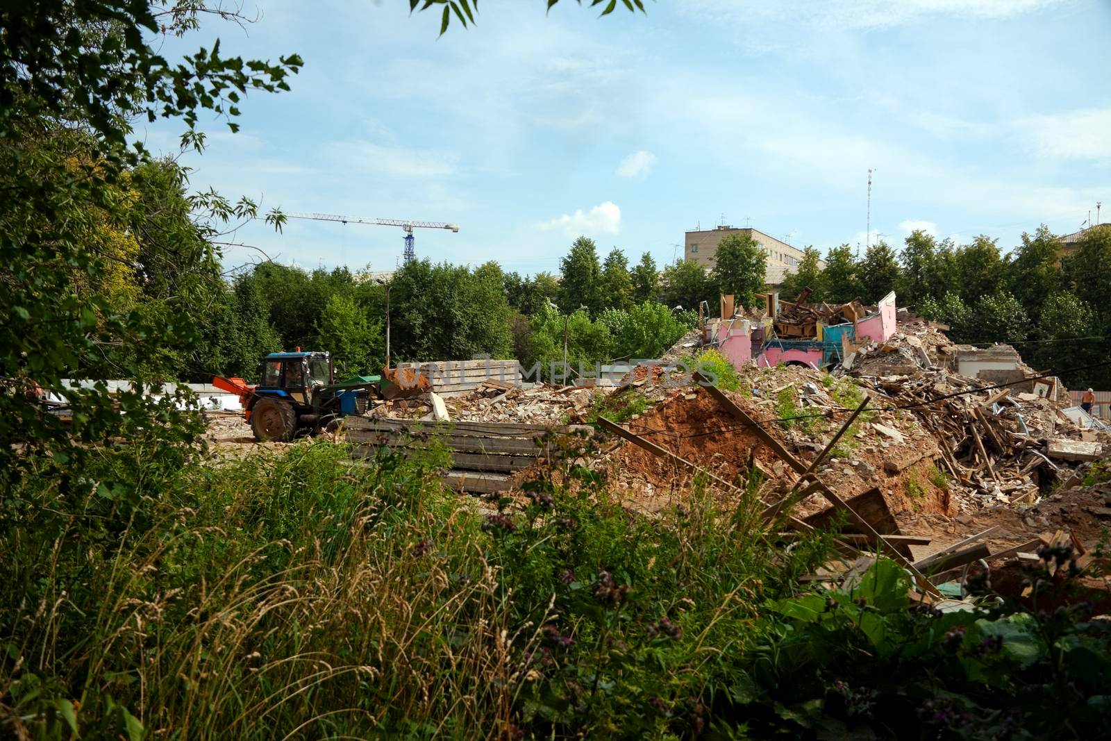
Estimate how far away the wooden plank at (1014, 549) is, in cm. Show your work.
Opposite edges: (993, 558), (1042, 539)
True size ~ 35.7 cm
Size in the image = sqrt((1042 - 993)**2 + (558 - 539)**2) = 53 px
Focal length ~ 790 px
Depth = focal length * true size / size in the image = 790 * 35.7 / 53 = 532.1 cm
